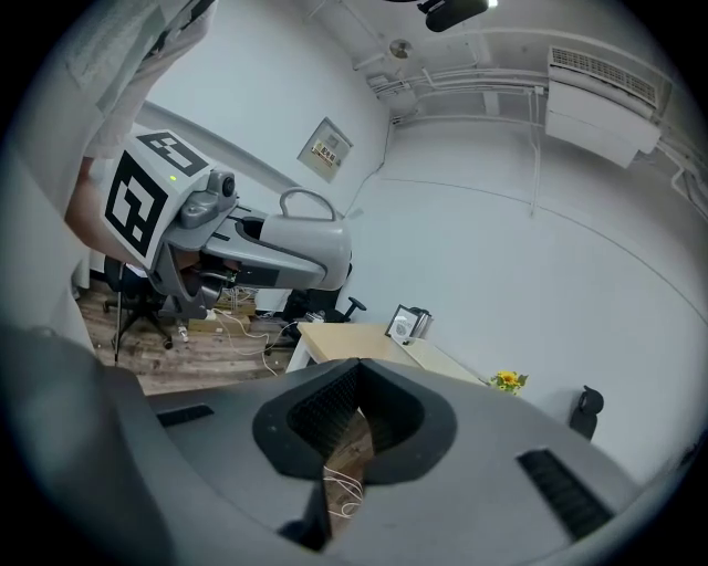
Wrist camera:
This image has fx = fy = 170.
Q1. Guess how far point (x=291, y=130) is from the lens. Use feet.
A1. Its depth is about 3.6 feet.

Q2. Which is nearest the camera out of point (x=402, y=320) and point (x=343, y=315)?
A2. It looks like point (x=402, y=320) is nearer.

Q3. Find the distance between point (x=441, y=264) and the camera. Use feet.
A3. It's roughly 4.0 feet from the lens.

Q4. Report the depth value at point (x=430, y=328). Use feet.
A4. Depth: 3.9 feet.

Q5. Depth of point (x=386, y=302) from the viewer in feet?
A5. Looks like 4.8 feet.

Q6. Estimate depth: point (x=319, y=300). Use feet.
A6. 4.6 feet, roughly.

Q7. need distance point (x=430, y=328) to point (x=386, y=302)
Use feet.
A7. Straight line: 1.4 feet.

